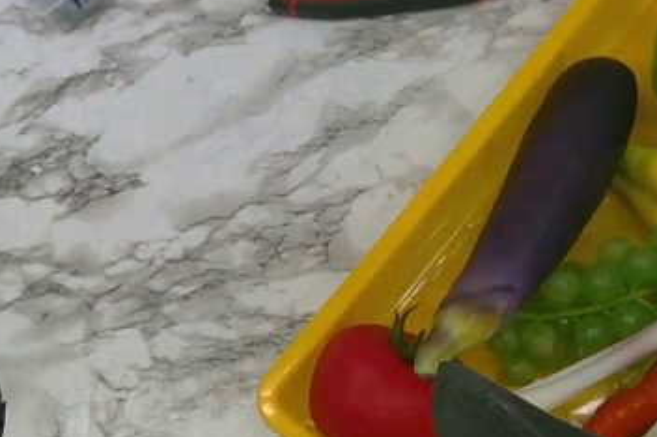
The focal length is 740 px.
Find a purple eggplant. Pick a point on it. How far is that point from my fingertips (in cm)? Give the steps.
Where the fingertips would meet: at (213, 385), depth: about 14.9 cm
Purple eggplant: at (564, 167), depth: about 35.9 cm
Ahead = object depth - fingertip depth = 35.9 - 14.9 = 21.0 cm
Right of the fingertips: about 16.4 cm
Down from the fingertips: about -7.9 cm
Total distance = sqrt(ahead^2 + right^2 + down^2) = sqrt(21.0^2 + 16.4^2 + (-7.9)^2) = 27.8 cm
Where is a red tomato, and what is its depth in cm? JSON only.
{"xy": [370, 404], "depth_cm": 34.7}
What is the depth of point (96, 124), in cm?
53.3
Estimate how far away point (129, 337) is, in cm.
48.2
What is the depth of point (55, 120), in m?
0.545
